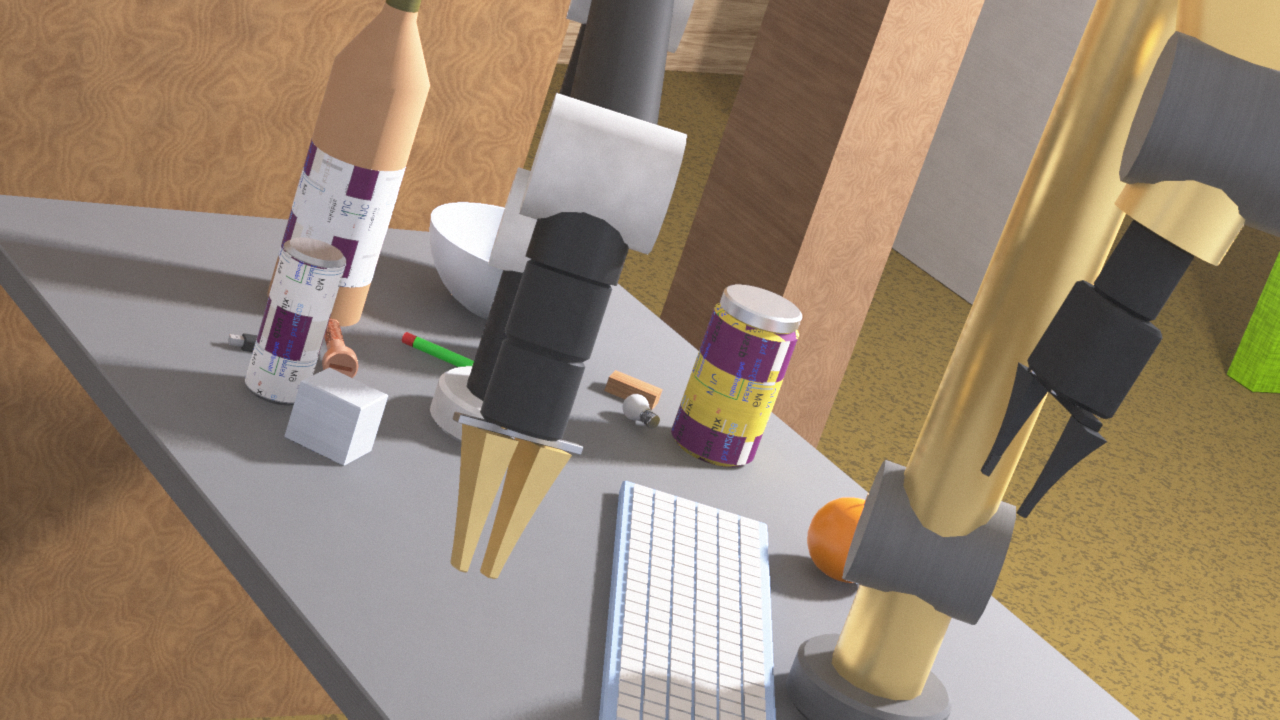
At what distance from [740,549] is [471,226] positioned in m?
0.573

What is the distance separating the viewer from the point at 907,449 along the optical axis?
4.588 meters

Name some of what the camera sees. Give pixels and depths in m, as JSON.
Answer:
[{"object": "bulb", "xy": [640, 411], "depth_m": 2.357}, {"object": "bottle", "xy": [362, 149], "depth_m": 2.286}]

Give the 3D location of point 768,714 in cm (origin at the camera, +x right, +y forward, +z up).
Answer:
(9.4, 188.8, -25.9)

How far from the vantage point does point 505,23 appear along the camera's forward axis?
109.50 inches

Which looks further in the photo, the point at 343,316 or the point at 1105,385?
the point at 343,316

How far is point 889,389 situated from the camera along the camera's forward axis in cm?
485.4

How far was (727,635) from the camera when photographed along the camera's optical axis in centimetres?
198.1

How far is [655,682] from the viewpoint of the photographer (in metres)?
1.871

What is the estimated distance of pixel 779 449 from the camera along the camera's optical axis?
2.423 meters

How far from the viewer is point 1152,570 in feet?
14.510

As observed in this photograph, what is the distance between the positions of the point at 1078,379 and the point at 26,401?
1.447 meters

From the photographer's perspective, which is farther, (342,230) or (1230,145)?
(342,230)

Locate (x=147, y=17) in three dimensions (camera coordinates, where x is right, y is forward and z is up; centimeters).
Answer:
(-48.6, 254.8, 33.8)

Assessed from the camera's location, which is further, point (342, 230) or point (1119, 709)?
point (342, 230)

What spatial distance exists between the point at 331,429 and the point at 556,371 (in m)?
0.380

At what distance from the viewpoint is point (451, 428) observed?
220.0 centimetres

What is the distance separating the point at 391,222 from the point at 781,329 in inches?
26.54
